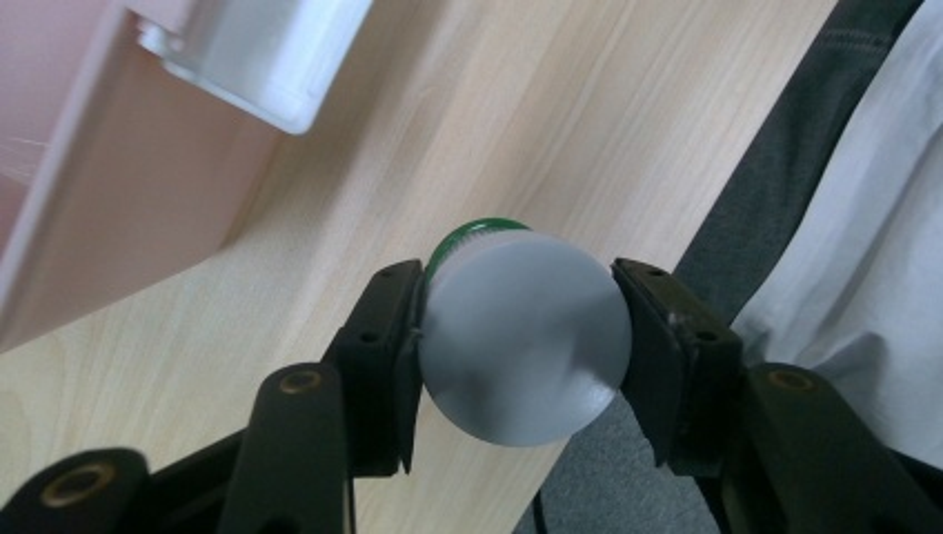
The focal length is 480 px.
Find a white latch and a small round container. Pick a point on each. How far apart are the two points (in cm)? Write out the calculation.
White latch: pixel (254, 50), depth ~ 10.2 cm
Small round container: pixel (525, 345), depth ~ 8.8 cm
Gap in the image plane ~ 8.3 cm
Depth gap = 10.2 - 8.8 = 1.4 cm
Distance = sqrt(gap in the image plane**2 + depth gap**2) = sqrt(8.3**2 + 1.4**2) = 8.4 cm
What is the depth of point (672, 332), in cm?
7.7
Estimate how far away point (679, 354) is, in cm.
7.4
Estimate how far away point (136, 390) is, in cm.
22.4
